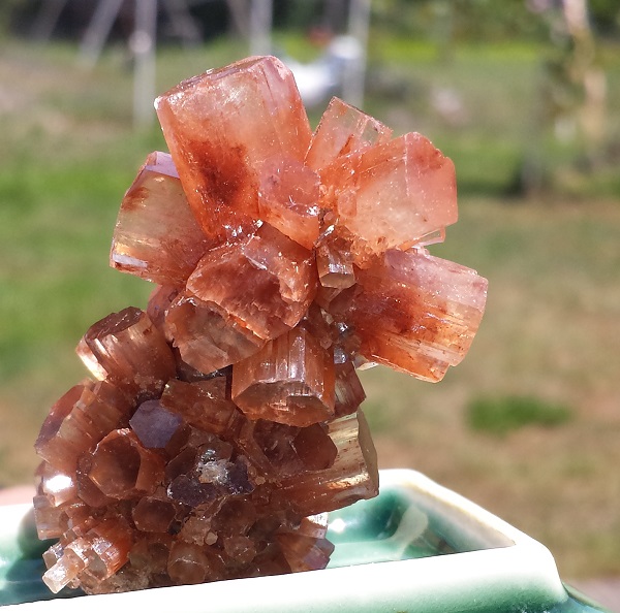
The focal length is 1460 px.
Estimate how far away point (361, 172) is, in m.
0.141
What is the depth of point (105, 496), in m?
0.145
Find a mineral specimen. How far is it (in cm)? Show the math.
Pixel: (249, 337)
Opposite edges: (125, 589), (357, 110)
Size in pixels = sqrt((357 - 125)**2 + (589 - 110)**2) = 532 px
Physical size ~ 5.2 cm
Depth = focal length * physical size / size in pixels = 1460 * 5.2 / 532 = 14.3 cm
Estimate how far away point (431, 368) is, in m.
0.147
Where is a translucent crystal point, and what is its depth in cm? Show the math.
Pixel: (231, 137)
Opposite edges: (200, 224), (262, 57)
Size in pixels = sqrt((262 - 200)**2 + (224 - 57)**2) = 178 px
Physical size ~ 1.7 cm
Depth = focal length * physical size / size in pixels = 1460 * 1.7 / 178 = 13.9 cm
